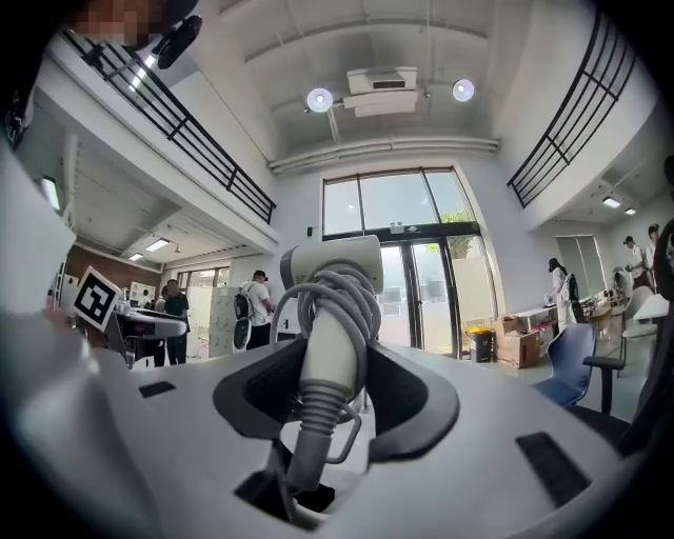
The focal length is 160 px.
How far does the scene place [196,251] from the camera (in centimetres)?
349.3

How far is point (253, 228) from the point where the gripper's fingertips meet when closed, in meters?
3.074

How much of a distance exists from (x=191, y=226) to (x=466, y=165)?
20.013ft

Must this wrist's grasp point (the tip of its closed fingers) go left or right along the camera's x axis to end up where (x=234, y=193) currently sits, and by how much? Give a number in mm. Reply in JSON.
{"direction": "left", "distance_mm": 1864}

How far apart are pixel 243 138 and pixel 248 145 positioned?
19.2 cm

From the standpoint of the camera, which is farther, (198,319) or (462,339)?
(198,319)

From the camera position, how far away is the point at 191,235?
2.695 metres

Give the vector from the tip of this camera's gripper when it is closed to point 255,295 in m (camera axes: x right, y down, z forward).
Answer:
(-1.190, 0.379, 2.030)

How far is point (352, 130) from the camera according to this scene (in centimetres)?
355.7

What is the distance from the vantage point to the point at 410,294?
2.738 metres

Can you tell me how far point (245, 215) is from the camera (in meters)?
2.392

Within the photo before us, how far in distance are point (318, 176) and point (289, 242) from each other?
185.0cm

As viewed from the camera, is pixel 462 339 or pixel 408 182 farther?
pixel 408 182

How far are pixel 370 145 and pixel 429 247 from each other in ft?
8.669

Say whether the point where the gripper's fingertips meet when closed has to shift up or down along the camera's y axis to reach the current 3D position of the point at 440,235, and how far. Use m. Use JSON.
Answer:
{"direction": "up", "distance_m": 0.650}

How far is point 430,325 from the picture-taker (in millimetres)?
2520

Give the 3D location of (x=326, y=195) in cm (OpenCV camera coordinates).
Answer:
(-27.7, -171.9, 371.5)

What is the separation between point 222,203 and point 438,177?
14.899ft

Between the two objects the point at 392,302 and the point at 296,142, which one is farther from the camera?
the point at 296,142

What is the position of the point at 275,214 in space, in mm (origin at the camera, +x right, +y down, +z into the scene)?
(-1510, -1231, 3592)

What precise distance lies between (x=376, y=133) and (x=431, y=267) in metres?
3.663

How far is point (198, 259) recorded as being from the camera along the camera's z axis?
3780mm

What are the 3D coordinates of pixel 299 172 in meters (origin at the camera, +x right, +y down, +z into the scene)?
(-1.023, -2.472, 3.815)

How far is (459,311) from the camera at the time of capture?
2.441 meters

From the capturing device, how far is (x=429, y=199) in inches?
123.45
